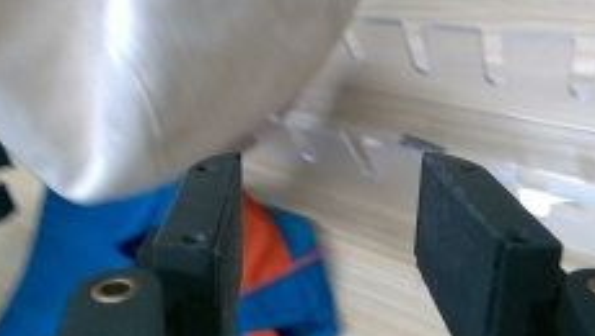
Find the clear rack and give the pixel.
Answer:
[565,164]

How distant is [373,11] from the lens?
37.5cm

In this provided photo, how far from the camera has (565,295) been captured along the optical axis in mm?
69

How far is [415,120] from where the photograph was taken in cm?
31.9

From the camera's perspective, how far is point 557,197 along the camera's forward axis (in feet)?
0.685

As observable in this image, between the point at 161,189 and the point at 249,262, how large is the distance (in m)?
0.082

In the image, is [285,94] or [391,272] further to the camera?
[391,272]

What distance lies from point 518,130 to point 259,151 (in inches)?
6.05

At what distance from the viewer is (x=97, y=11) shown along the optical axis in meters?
0.173

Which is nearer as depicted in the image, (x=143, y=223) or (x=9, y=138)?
(x=9, y=138)

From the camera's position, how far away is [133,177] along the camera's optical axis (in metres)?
0.190

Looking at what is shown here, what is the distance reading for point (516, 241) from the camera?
74mm

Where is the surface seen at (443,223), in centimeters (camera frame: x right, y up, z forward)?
(2.3, -0.9, 9.1)

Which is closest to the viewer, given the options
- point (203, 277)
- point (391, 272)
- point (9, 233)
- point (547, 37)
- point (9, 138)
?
point (203, 277)

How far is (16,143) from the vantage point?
18.5 centimetres

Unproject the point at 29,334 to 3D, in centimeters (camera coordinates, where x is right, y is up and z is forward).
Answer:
(-17.9, -11.1, 37.1)

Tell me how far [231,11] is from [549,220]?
151mm

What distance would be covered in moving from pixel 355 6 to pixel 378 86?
0.339 feet
